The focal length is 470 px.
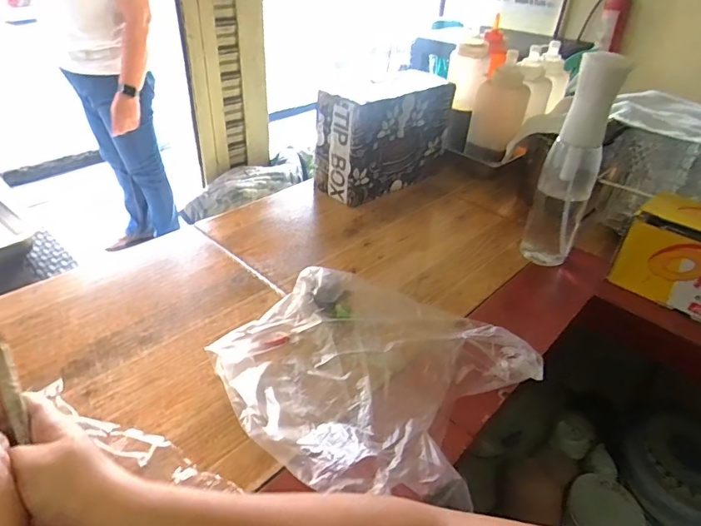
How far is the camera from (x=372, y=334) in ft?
1.734

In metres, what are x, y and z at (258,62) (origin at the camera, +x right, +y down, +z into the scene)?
(-0.314, -0.684, 1.609)

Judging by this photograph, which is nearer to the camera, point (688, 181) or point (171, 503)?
point (171, 503)

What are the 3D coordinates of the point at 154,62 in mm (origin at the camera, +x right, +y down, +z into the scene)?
(-757, -773, 1819)

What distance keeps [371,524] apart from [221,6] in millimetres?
1530

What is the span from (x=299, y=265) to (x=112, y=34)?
1.431m

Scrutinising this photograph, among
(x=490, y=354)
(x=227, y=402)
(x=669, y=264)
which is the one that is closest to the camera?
(x=227, y=402)

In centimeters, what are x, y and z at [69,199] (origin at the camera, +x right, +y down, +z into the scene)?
(-132.7, -30.1, 222.6)

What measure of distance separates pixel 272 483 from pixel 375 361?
164mm

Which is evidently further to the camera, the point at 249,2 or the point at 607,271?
the point at 249,2

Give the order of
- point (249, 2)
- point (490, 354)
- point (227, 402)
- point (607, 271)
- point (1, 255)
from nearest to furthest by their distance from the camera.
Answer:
1. point (227, 402)
2. point (490, 354)
3. point (607, 271)
4. point (1, 255)
5. point (249, 2)

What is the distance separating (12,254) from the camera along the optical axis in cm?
75.3

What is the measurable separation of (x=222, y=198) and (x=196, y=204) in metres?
0.088

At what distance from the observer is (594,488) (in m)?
0.998

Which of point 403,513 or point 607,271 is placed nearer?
point 403,513

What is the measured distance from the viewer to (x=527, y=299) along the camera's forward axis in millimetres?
731

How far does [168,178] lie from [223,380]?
1820 millimetres

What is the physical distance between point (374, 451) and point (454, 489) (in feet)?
0.230

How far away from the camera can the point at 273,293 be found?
595 millimetres

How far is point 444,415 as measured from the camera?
45.8cm

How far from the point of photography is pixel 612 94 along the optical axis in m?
0.552

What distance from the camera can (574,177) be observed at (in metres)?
0.637

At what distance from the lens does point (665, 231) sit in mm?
576
